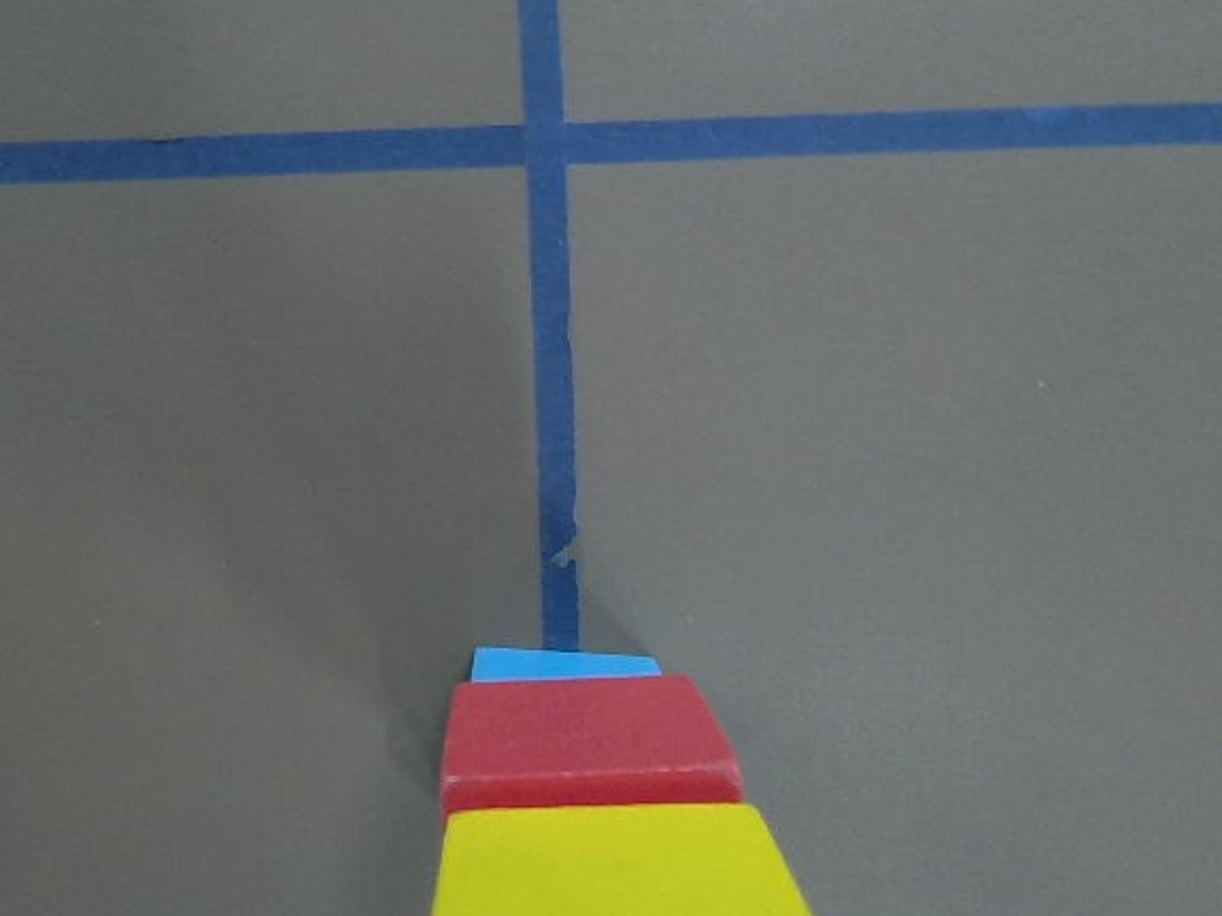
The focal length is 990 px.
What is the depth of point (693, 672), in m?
0.263
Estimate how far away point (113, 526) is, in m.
0.256
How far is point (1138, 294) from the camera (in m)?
0.252
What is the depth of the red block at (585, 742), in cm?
18.0
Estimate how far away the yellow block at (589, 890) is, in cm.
13.7
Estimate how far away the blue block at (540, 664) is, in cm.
26.2
